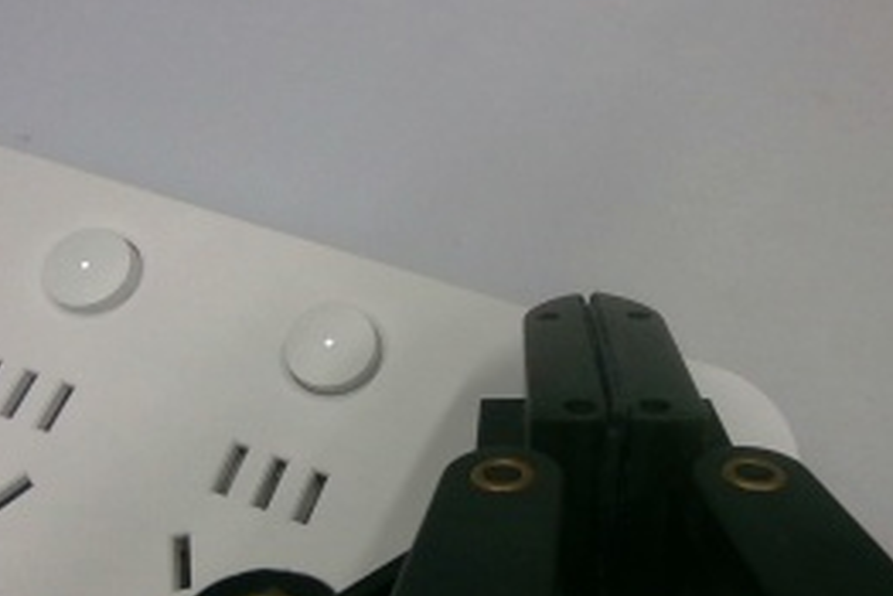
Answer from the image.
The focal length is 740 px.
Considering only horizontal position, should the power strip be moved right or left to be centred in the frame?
Right
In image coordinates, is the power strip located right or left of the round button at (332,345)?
Left
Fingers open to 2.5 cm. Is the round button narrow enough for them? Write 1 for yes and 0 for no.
1
